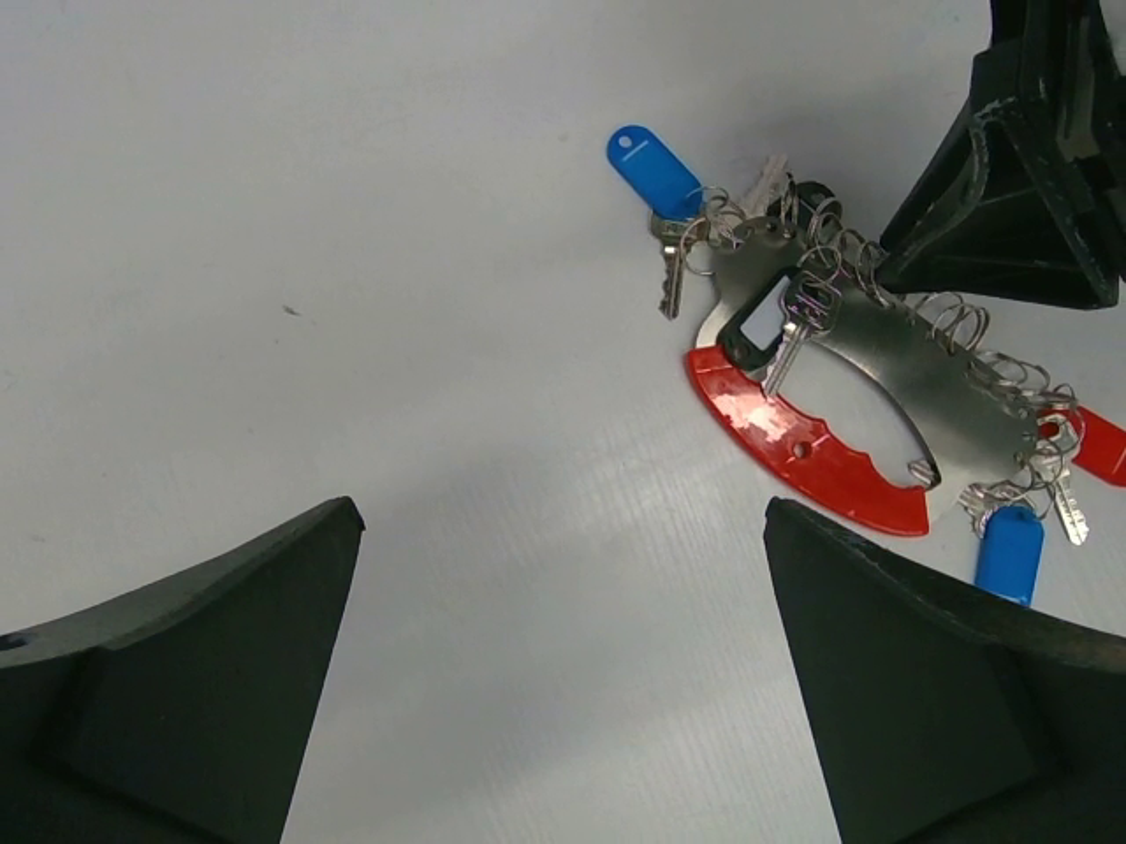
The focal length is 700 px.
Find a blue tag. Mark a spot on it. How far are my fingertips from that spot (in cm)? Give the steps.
Where the fingertips would meet: at (541, 520), depth ≈ 14.9 cm
Blue tag: at (639, 157), depth ≈ 28.5 cm
Forward = object depth - fingertip depth = 28.5 - 14.9 = 13.6 cm
Right of the fingertips ≈ 3.9 cm
Down from the fingertips ≈ -13.5 cm
Total distance = sqrt(forward^2 + right^2 + down^2) = sqrt(13.6^2 + 3.9^2 + (-13.5)^2) = 19.6 cm
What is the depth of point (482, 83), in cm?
29.2
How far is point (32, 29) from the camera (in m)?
0.293
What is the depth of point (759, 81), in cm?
29.1
